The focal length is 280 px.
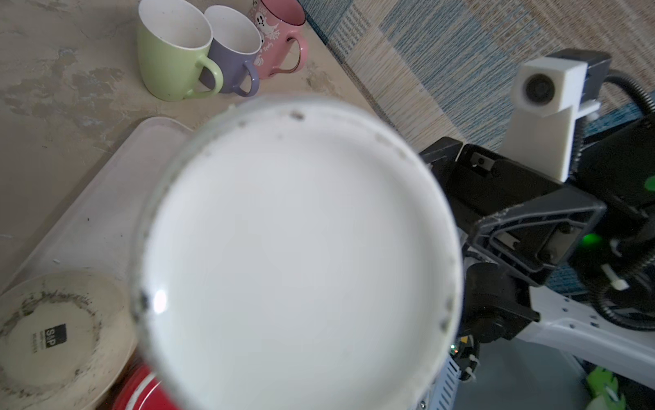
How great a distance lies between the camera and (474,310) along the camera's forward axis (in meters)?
0.39

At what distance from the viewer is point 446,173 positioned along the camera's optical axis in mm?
272

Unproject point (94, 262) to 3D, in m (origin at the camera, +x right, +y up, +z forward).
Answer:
(-0.233, -0.054, 0.256)

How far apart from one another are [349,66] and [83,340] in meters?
0.72

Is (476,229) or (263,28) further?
(263,28)

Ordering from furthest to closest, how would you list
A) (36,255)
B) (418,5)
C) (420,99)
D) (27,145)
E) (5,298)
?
(420,99) → (418,5) → (27,145) → (36,255) → (5,298)

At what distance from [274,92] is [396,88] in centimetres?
33.1

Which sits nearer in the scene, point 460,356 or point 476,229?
point 476,229

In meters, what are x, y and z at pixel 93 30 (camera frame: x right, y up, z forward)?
(-0.326, 0.227, 0.334)

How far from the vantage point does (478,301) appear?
38.6 centimetres

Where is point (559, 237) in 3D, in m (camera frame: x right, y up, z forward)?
(0.153, -0.019, 0.204)

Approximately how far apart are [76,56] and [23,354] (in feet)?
1.10

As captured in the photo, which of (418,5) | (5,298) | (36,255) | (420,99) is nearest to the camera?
(5,298)

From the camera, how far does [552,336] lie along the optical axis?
15.37 inches

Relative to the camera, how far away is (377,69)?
0.68 m

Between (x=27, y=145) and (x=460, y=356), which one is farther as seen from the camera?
(x=460, y=356)

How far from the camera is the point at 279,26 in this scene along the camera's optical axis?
1.293 ft

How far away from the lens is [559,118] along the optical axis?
0.21 metres

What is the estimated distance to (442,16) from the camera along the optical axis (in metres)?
0.56

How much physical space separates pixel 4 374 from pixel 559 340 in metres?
0.54

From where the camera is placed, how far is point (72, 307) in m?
0.17

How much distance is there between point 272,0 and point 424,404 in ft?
2.05

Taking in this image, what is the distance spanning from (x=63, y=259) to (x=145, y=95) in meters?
0.22
